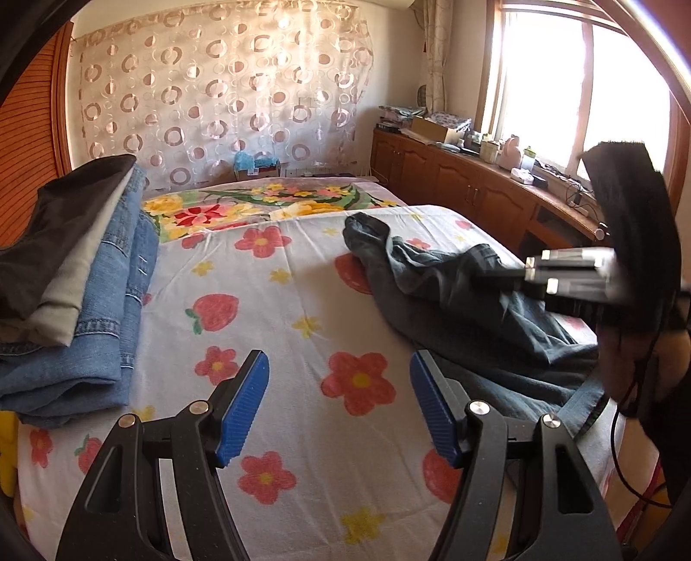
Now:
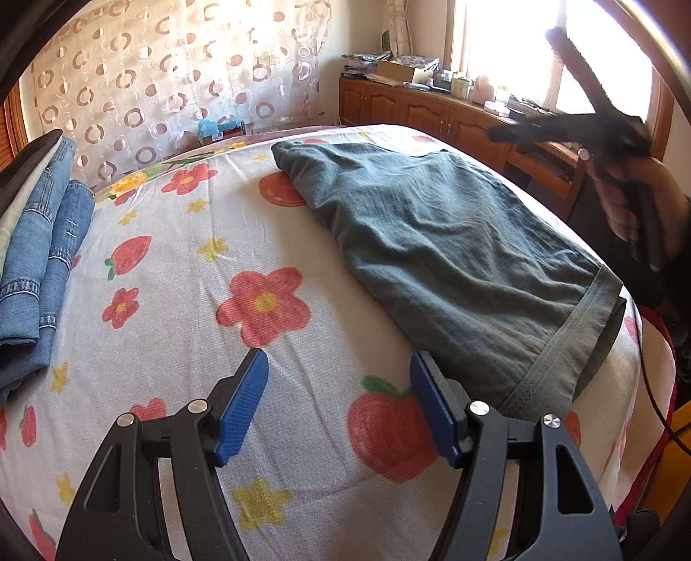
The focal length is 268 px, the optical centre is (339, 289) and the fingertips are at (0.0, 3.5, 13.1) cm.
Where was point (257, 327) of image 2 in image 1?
[356, 399]
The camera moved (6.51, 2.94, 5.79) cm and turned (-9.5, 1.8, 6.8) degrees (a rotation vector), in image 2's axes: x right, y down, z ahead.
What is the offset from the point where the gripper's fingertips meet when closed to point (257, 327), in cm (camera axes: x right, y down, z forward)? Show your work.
In image 1: (356, 399)
Lens distortion: small
With the camera's turn undone = (356, 399) rotated by (9.5, -1.8, -6.8) degrees = (357, 348)
Disparity in x = 357 - 257 = 100 px
Pixels from centre = 357 - 339 = 18 px
Depth = (focal length * move right - pixels from centre * move ahead) / disparity = (268 * 6.51 - 18 * 5.79) / 100 = (1744.68 - 104.22) / 100 = 1640.46 / 100 = 16.4 cm
Right of the camera ~ -5.2 cm
Down from the camera ~ 2.4 cm
Offset = (right, down, depth) - fingertips = (-5.2, 2.4, 16.4) - (0.0, 3.5, 13.1) = (-5.2, -1.1, 3.3) cm
Between the fingers? no
